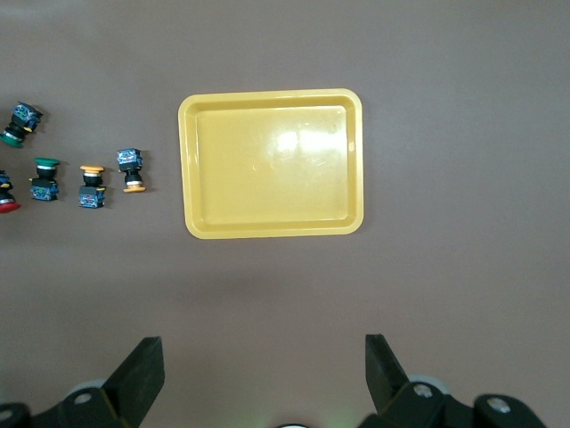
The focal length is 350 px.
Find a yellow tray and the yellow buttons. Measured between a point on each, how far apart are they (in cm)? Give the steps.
Yellow tray: pixel (191, 160), depth ≈ 64.4 cm
Yellow buttons: pixel (92, 185), depth ≈ 64.8 cm
Offset in the image plane ≈ 19.5 cm
Depth offset = 64.8 - 64.4 = 0.4 cm
Straight-line distance = sqrt(offset in the image plane^2 + depth offset^2) = sqrt(19.5^2 + 0.4^2) = 19.5 cm
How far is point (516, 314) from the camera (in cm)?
67.5
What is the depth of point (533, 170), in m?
0.644
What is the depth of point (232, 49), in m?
0.636
